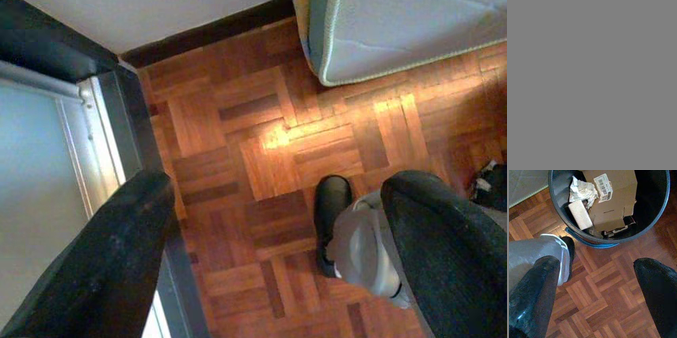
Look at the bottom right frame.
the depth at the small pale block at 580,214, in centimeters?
40.8cm or so.
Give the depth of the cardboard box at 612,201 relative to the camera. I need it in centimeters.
43.7cm from the camera.
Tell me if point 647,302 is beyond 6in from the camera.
no
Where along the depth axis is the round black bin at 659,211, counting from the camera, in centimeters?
The depth is 33.3cm.
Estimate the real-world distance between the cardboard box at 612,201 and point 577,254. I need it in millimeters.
Estimated: 294mm.
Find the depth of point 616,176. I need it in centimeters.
Close to 41.7cm.
